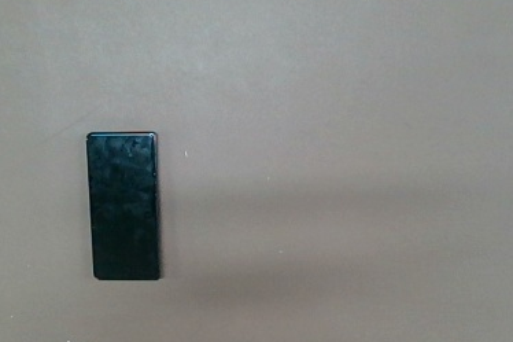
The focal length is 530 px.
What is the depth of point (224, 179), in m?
0.56
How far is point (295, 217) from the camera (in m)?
0.57
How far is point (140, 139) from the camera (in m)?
0.55
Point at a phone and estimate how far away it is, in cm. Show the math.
Position in the image: (122, 158)
Edges: (121, 133), (126, 279)
Span in the image = √((126 − 121)² + (279 − 133)²) = 146 px
Physical span ≈ 15.6 cm
Distance = focal length × physical span ÷ span in the image = 530 × 15.6 ÷ 146 = 56.6 cm
